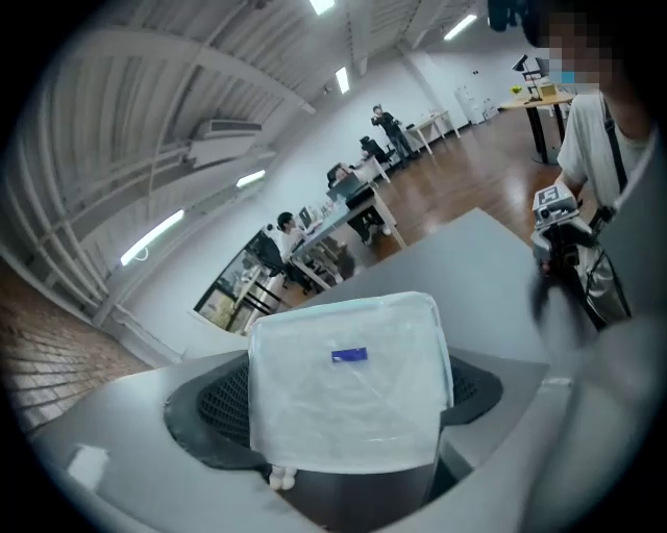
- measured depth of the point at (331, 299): 26 inches.
